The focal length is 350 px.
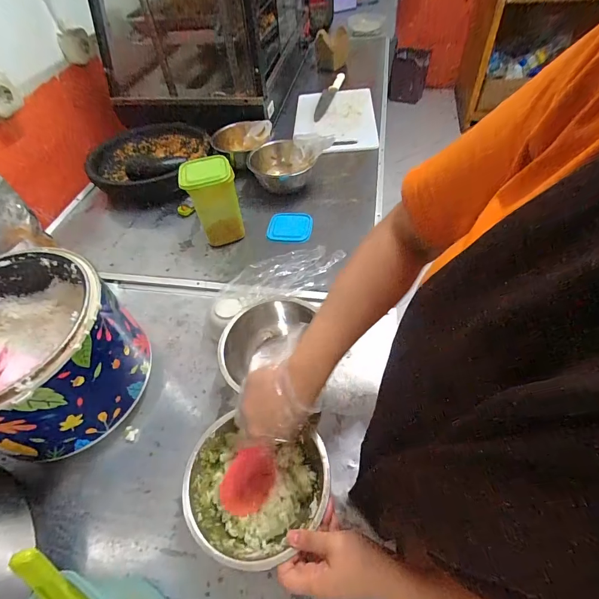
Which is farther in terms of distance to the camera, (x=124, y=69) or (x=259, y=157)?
(x=124, y=69)

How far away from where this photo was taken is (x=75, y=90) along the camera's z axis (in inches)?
42.49

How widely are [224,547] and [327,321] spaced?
0.907ft

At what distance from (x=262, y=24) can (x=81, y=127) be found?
724 mm

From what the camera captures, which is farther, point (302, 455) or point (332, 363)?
point (302, 455)

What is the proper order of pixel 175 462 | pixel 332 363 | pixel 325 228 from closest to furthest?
1. pixel 332 363
2. pixel 175 462
3. pixel 325 228

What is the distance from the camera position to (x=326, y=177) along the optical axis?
0.879 m

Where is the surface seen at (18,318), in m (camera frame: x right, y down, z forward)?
(-0.429, 0.030, 0.530)

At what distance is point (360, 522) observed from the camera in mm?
434

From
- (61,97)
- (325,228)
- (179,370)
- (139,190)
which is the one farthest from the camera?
(61,97)

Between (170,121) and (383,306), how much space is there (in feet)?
3.176

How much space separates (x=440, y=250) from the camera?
359 millimetres

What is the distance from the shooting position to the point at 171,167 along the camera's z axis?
879mm

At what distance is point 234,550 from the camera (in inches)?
15.35

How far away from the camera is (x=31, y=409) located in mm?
394

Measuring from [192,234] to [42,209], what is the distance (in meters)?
0.595

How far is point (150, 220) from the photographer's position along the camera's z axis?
851 mm

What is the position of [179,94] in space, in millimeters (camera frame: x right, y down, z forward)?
(-345, -589, 999)

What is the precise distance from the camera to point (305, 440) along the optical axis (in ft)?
1.538

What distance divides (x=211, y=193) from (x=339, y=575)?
0.665 meters

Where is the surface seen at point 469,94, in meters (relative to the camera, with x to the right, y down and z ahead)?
(1.043, -1.259, 2.129)

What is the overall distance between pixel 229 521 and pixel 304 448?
125 millimetres

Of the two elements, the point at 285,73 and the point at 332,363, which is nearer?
the point at 332,363
